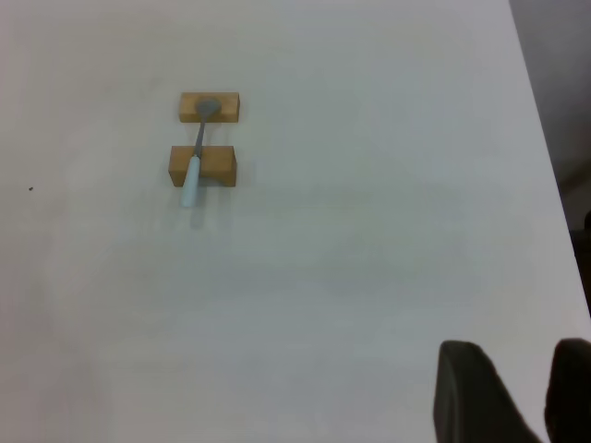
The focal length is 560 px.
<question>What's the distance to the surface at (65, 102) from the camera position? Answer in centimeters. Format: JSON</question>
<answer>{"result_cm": 62.1}</answer>
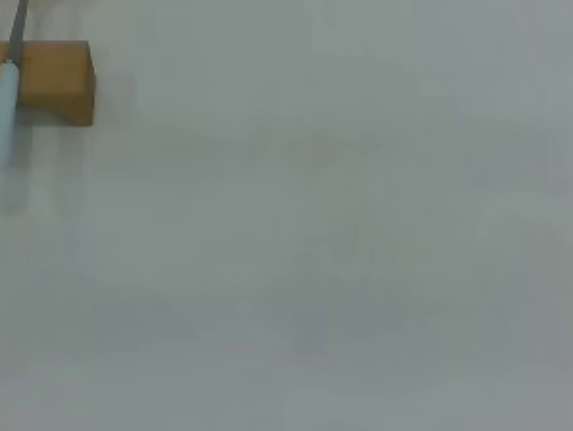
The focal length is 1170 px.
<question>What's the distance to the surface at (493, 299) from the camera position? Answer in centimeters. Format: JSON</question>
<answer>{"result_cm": 52.5}</answer>
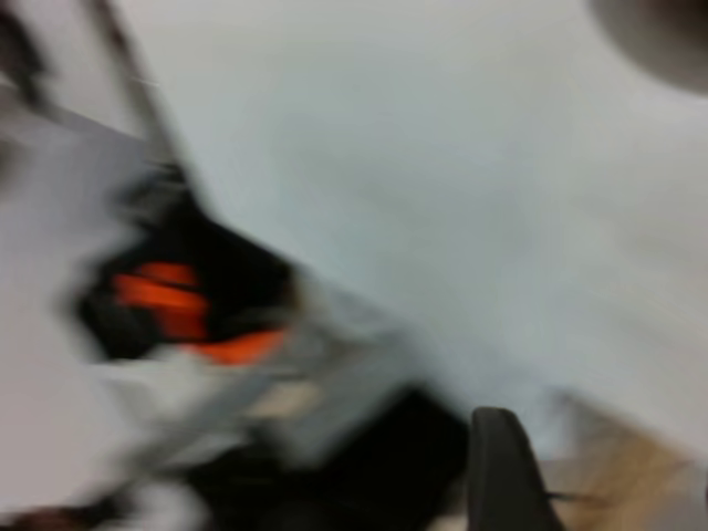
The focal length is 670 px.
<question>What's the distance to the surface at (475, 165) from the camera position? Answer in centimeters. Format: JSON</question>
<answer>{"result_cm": 39.7}</answer>
